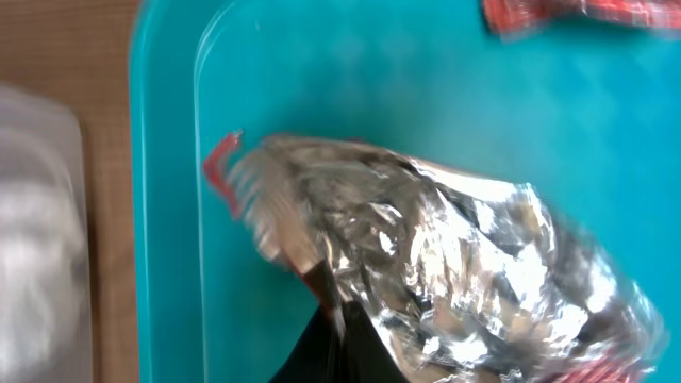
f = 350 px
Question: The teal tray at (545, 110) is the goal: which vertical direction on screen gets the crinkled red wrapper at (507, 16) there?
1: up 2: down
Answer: 2

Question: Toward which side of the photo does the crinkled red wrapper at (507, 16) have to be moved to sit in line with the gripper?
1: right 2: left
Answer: 2

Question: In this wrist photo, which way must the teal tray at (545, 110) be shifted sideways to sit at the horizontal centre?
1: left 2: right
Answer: 1

